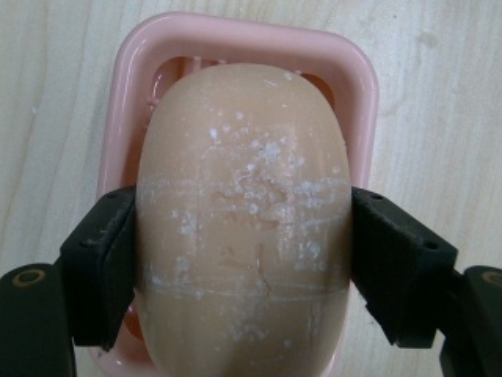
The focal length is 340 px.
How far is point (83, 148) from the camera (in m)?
0.140
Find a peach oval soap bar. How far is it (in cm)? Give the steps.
Position in the image: (243, 186)
Edge pixels: (137, 220), (350, 220)
Apparent size = 350 − 137 = 213 px
Physical size ≈ 5.1 cm
Depth = focal length × physical size ÷ apparent size = 340 × 5.1 ÷ 213 = 8.1 cm
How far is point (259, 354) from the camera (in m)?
0.074
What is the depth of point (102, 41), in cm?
13.8
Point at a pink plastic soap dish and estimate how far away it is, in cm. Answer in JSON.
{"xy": [181, 43], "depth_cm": 11.3}
